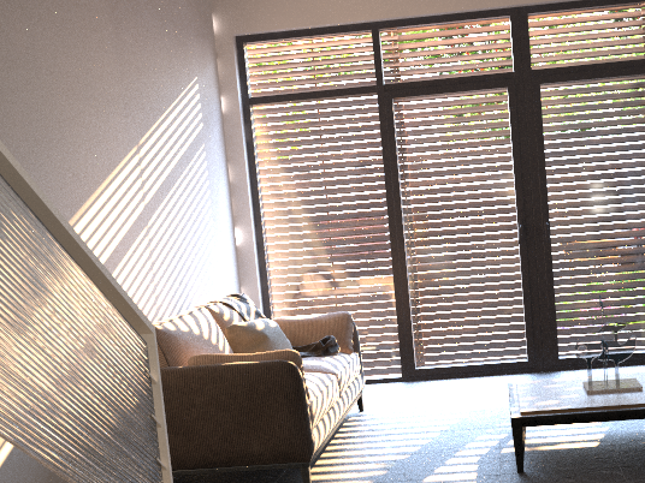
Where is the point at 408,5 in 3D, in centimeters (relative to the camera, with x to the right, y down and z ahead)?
(68, -184, 854)

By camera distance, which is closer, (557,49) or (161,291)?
(161,291)

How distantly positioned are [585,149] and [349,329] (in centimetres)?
262

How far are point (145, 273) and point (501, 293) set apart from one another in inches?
130

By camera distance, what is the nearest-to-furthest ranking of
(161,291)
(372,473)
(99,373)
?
(99,373) < (372,473) < (161,291)

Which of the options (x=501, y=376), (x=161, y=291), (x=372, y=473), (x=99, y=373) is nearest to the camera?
(x=99, y=373)

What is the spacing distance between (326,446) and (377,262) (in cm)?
263

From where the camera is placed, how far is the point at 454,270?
28.6 ft

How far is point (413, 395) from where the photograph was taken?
7.98 m

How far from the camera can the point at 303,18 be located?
342 inches

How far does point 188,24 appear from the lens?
8059 mm

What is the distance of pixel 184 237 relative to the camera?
7.41 m

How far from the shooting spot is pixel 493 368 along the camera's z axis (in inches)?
339

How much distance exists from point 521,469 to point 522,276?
341 centimetres

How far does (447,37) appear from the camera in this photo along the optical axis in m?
8.67

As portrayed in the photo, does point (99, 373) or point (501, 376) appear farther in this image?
point (501, 376)

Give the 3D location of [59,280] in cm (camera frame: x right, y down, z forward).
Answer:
(-70, 11, 293)

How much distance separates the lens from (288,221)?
351 inches

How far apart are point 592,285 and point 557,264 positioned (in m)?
0.33

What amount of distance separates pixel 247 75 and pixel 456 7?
1.77 metres

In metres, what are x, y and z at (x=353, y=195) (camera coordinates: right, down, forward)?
(0.26, -0.38, 8.83)

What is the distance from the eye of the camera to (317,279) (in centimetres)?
890
